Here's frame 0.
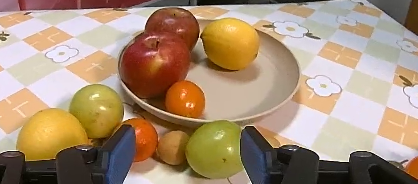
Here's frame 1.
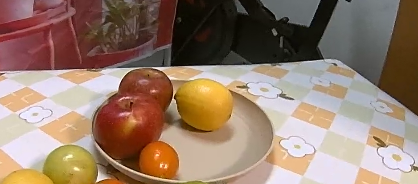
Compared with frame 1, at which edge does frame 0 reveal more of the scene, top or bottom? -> bottom
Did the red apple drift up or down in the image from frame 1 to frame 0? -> up
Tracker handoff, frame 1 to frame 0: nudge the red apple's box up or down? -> up
